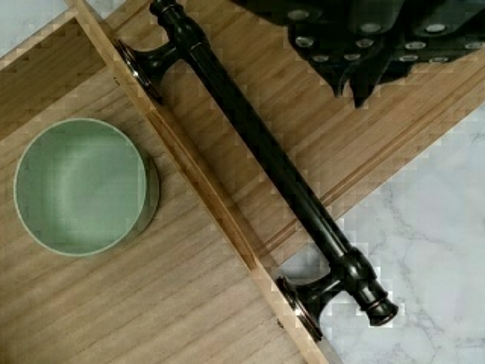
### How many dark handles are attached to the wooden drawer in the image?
There is one dark handle attached to the drawer.

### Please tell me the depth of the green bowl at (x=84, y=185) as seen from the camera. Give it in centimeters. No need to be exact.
42

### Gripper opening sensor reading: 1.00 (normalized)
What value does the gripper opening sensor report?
1.00 (normalized)

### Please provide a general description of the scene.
The image presents a downward view of an open wooden drawer with a glossy dark handle on its front panel. A round, pale green container rests inside the drawer. A pale marbled surface is visible beyond the wood, and part of a black device intrudes at the top edge.

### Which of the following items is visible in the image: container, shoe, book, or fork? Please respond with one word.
Container

